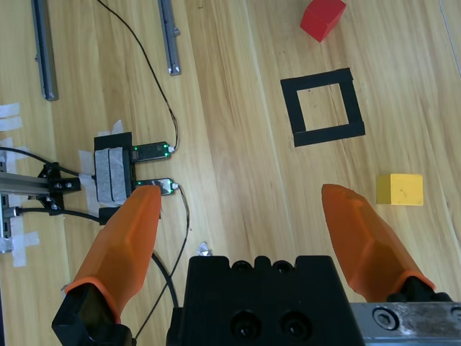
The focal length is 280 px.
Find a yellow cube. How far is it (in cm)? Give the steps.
Location: (400, 188)
Edges: (399, 174), (399, 205)
Apparent size = 205 - 174 = 31 px
True size ≈ 3.9 cm
Distance from the camera = focal length × true size / apparent size = 280 × 3.9 / 31 = 35.2 cm
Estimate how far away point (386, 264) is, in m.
0.097
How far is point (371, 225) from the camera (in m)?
0.107
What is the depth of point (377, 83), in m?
0.407
